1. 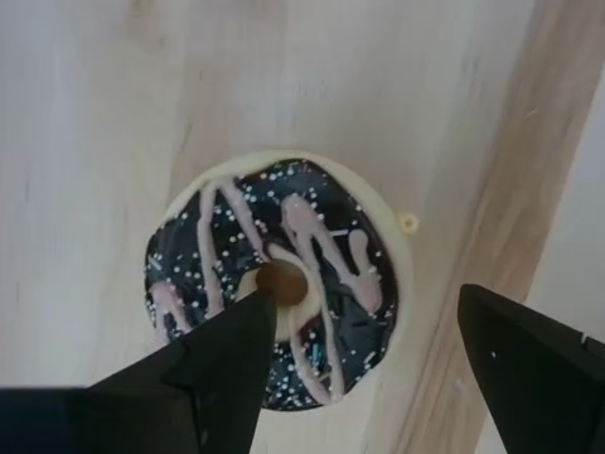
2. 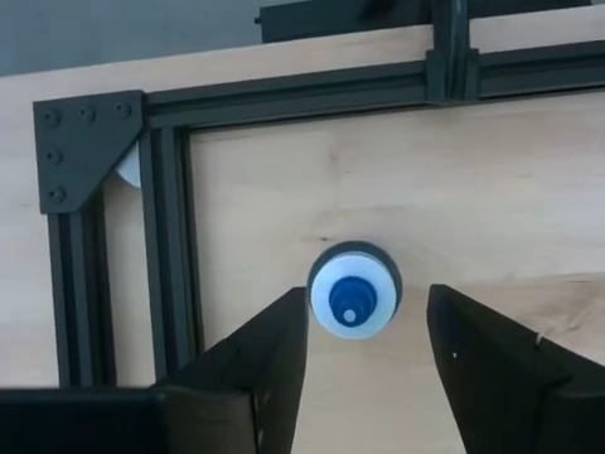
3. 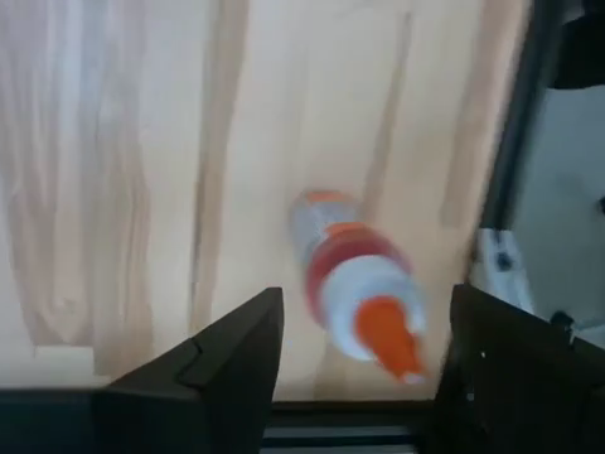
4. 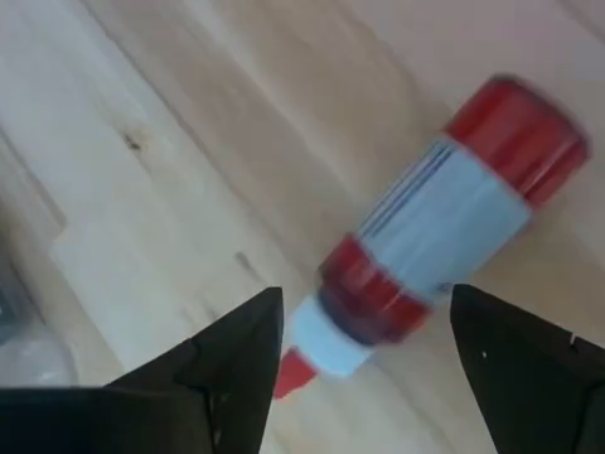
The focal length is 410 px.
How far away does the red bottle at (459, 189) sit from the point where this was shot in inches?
4.3 in
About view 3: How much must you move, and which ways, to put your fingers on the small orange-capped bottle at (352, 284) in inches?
left 0.2 in; up 0.2 in; forward 0.1 in
